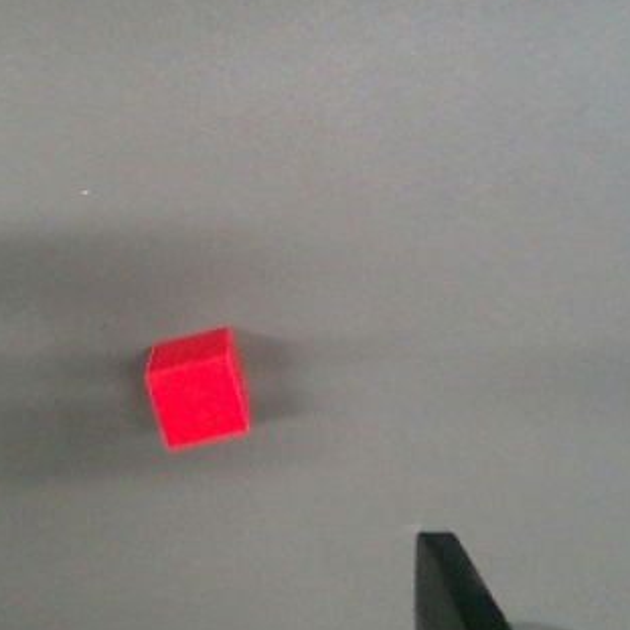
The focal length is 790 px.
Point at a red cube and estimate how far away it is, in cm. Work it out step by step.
Position in the image: (193, 387)
Opposite edges: (151, 401), (243, 378)
Apparent size = √((243 − 151)² + (401 − 378)²) = 95 px
Physical size ≈ 3.7 cm
Distance = focal length × physical size / apparent size = 790 × 3.7 / 95 = 30.8 cm
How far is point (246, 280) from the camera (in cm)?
33.7
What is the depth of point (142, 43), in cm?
31.2
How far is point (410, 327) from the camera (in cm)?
34.3
